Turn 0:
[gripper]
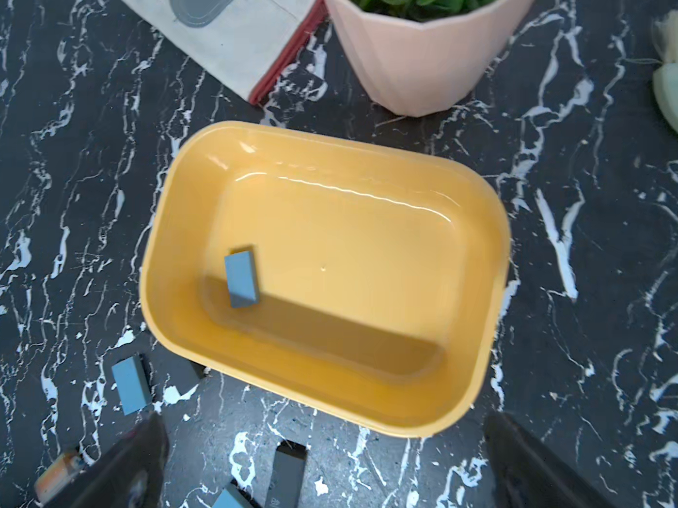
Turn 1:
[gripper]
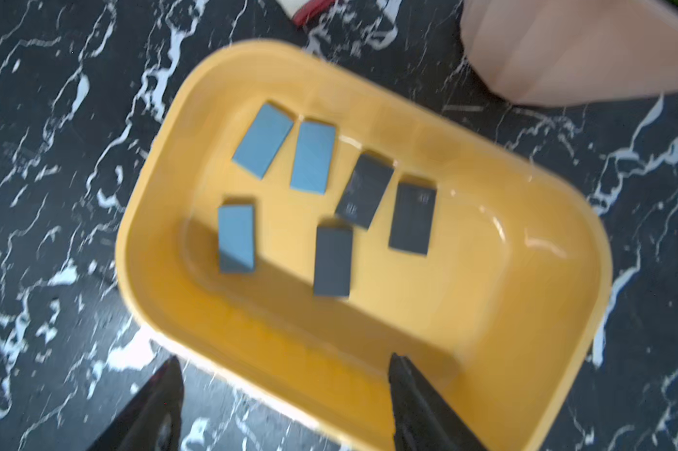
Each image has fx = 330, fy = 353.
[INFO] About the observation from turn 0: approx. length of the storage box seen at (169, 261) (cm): 24.5
